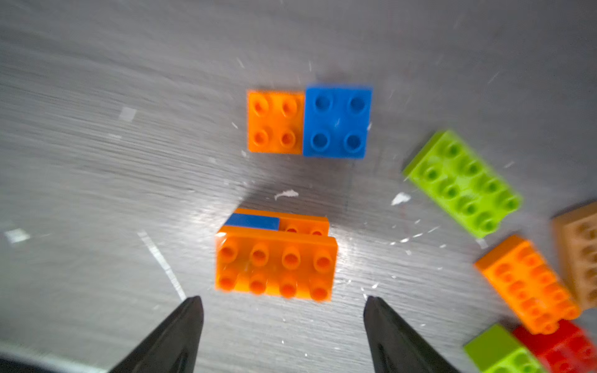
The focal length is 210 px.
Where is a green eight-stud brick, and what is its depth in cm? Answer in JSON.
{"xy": [446, 170], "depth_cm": 12.0}
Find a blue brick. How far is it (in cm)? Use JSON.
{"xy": [336, 106], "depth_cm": 9.7}
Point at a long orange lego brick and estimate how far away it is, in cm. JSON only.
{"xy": [515, 268], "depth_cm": 13.2}
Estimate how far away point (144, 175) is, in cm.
14.0
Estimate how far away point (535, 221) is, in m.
0.13
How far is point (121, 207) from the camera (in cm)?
14.5
